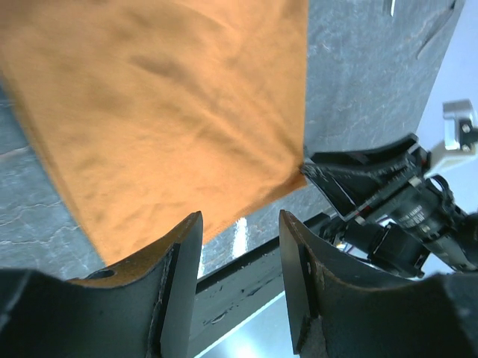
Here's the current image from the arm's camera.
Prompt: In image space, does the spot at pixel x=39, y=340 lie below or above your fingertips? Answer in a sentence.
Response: In the image, the spot at pixel x=39, y=340 is below the fingertips.

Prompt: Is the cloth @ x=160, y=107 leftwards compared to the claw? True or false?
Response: True.

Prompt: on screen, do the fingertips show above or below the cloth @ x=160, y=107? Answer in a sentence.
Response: The fingertips appear below the cloth @ x=160, y=107 in the picture.

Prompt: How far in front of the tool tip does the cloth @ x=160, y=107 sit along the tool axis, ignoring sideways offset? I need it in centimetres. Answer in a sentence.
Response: Along the tool axis, the cloth @ x=160, y=107 sits beyond the tool tip by 9.7 cm.

